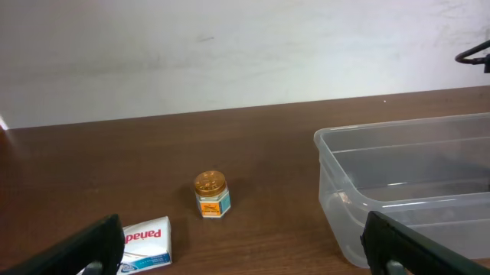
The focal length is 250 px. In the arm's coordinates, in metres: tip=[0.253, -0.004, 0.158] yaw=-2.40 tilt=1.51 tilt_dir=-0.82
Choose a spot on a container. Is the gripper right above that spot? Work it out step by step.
Container: at (406, 168)
Spot straight below the gripper: below the image
Offset right in the image: about 0.202 m
Offset up in the image: about 0.199 m
Image right, in the arm's axes = (cos(yaw), sin(yaw)) = (cos(-2.40), sin(-2.40)) = (-0.737, -0.675)
Image up, in the arm's axes = (-sin(yaw), cos(yaw)) = (0.675, -0.737)
Move = offset right * image right + offset up * image up = 0.202 * (-0.737, -0.675) + 0.199 * (0.675, -0.737) = (-0.015, -0.283) m
Goal = tip + move = (0.253, -0.004) + (-0.015, -0.283) = (0.238, -0.287) m
Distance to move = sqrt((-0.015)^2 + (-0.283)^2) = 0.283 m
Lined up (within 0.02 m)? 0.283 >= 0.02, so no
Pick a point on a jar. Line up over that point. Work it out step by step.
Jar: at (210, 182)
Spot straight below the gripper: below the image
Offset right in the image: about -0.051 m
Offset up in the image: about 0.168 m
Image right, in the arm's axes = (cos(yaw), sin(yaw)) = (cos(-2.40), sin(-2.40)) = (-0.737, -0.675)
Image up, in the arm's axes = (-sin(yaw), cos(yaw)) = (0.675, -0.737)
Move = offset right * image right + offset up * image up = -0.051 * (-0.737, -0.675) + 0.168 * (0.675, -0.737) = (0.151, -0.089) m
Goal = tip + move = (0.253, -0.004) + (0.151, -0.089) = (0.404, -0.093) m
Distance to move = sqrt(0.151^2 + (-0.089)^2) = 0.175 m
Lined up before the move (within 0.02 m)? 0.175 >= 0.02, so no
